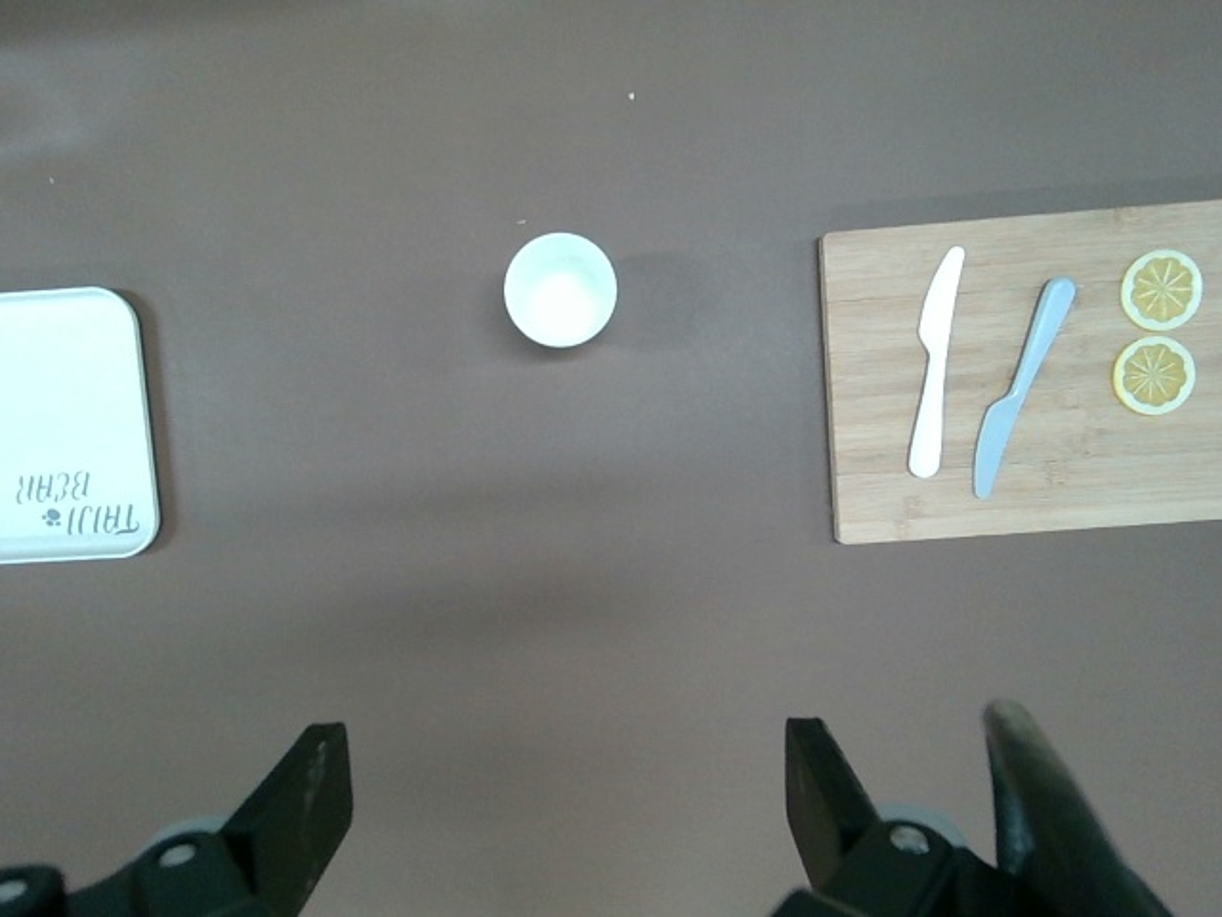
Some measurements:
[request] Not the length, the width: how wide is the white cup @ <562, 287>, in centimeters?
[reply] 7.9 centimeters
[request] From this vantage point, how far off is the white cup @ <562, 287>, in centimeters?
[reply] 54.5 centimeters
